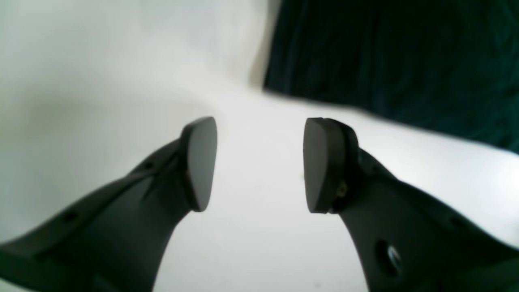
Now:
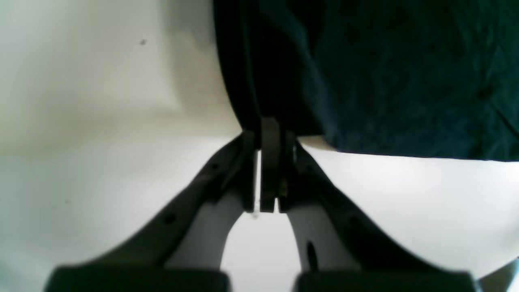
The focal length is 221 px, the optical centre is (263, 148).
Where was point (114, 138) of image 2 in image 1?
[218, 102]
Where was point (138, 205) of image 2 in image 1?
[228, 164]
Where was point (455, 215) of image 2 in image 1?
[490, 221]
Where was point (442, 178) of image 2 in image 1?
[484, 184]
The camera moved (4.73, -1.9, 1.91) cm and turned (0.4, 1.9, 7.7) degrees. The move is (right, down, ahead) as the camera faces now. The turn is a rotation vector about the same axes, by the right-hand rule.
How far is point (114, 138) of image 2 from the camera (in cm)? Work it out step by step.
Same point in image 1: (218, 102)
Lens distortion: small
Corrected for the turn = (218, 102) rotated by (-0.4, -1.9, -7.7) degrees = (205, 110)
Shift in x = 205 - 114 = 91 px
Pixels from centre = 205 - 263 = -58 px
Depth = (focal length × move right - pixels from centre × move ahead) / shift = (221 × 4.73 - (-58) × 1.91) / 91 = (1045.33 - (-110.78)) / 91 = 1156.11 / 91 = 12.7 cm
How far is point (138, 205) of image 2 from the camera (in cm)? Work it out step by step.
Same point in image 1: (228, 164)
Lens distortion: small
Corrected for the turn = (228, 164) rotated by (-0.4, -1.9, -7.7) degrees = (223, 171)
Shift in x = 223 - 138 = 85 px
Pixels from centre = 223 - 263 = -40 px
Depth = (focal length × move right - pixels from centre × move ahead) / shift = (221 × 4.73 - (-40) × 1.91) / 85 = (1045.33 - (-76.4)) / 85 = 1121.73 / 85 = 13.2 cm
